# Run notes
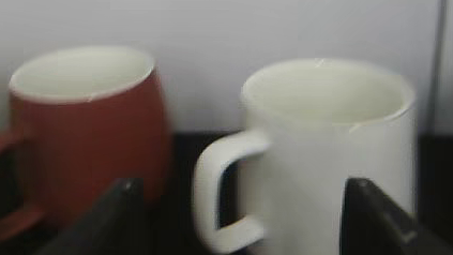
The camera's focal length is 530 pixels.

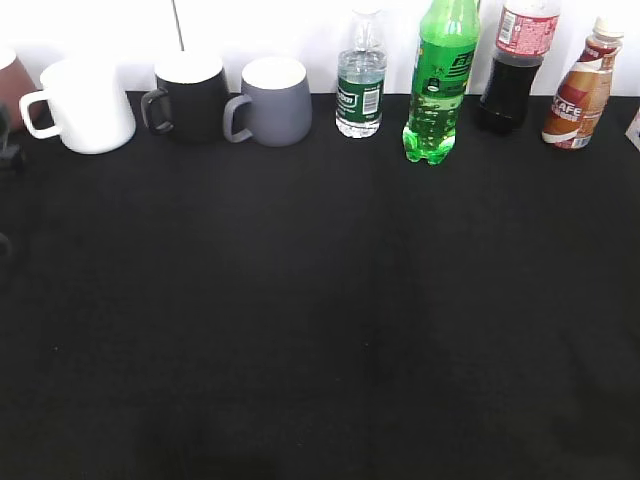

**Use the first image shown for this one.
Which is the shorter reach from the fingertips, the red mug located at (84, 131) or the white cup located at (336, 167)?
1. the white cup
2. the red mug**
1

